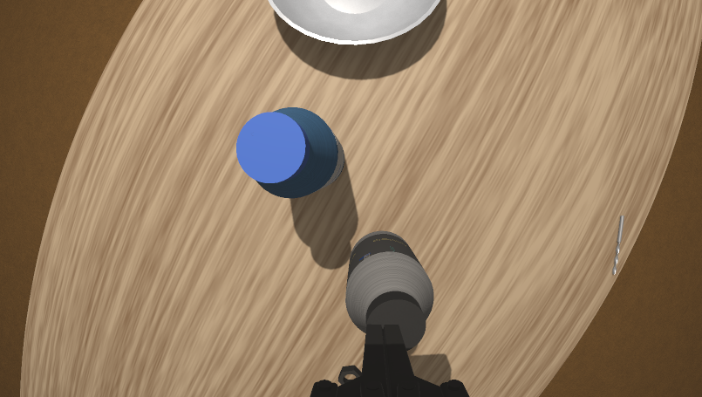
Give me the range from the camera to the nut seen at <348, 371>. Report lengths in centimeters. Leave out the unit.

30.7

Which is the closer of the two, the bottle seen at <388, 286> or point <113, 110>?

bottle seen at <388, 286>

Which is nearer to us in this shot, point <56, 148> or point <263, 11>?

point <263, 11>

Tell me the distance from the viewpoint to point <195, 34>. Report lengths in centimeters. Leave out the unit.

29.7

